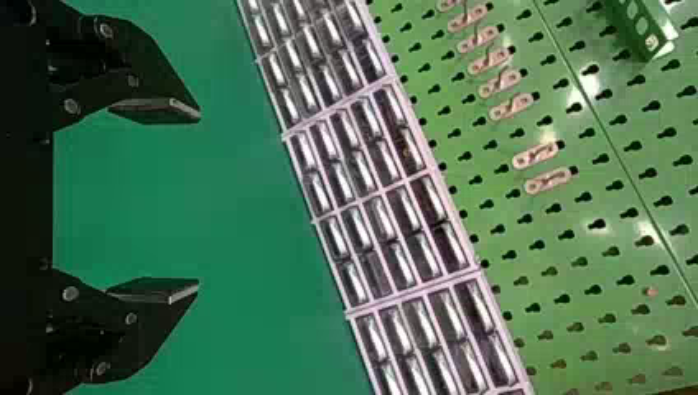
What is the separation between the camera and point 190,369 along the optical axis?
33.0 centimetres

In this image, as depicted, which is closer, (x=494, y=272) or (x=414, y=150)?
(x=414, y=150)

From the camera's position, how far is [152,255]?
0.34 meters

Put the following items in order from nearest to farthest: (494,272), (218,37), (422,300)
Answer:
(422,300), (218,37), (494,272)

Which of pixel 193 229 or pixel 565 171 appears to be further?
pixel 565 171

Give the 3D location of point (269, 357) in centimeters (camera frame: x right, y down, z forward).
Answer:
(-9.6, 18.6, 41.8)

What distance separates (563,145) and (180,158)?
613 mm

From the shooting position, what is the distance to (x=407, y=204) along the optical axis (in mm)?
557

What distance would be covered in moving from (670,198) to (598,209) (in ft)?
0.34

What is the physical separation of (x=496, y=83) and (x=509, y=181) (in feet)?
0.62

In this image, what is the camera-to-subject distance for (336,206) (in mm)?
595

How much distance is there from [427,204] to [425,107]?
254 mm

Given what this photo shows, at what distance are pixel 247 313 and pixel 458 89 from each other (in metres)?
0.55

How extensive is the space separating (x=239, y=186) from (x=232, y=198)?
2.5cm

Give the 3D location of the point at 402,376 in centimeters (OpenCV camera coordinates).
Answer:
(7.9, 26.9, 54.2)

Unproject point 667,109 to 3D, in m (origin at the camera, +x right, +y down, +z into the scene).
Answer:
(0.516, -0.149, 0.573)

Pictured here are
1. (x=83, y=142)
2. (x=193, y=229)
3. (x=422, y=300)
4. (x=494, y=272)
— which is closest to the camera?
(x=83, y=142)

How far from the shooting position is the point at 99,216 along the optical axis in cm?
31.0

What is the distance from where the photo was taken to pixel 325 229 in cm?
60.2

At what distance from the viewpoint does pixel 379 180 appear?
573 millimetres

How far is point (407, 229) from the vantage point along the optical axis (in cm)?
55.4

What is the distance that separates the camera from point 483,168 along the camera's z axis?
0.67m

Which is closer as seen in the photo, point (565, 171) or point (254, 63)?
point (565, 171)
